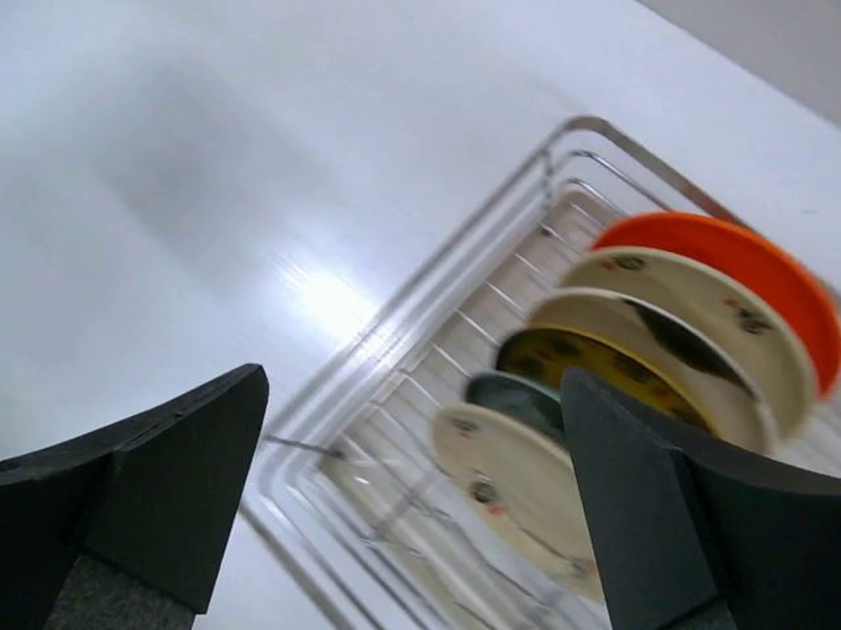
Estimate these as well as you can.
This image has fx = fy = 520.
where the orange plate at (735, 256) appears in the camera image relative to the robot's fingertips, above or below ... above
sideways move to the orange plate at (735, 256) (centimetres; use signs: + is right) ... 15
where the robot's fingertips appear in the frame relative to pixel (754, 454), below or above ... above
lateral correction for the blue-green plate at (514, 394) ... right
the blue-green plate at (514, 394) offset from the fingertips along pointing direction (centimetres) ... 7
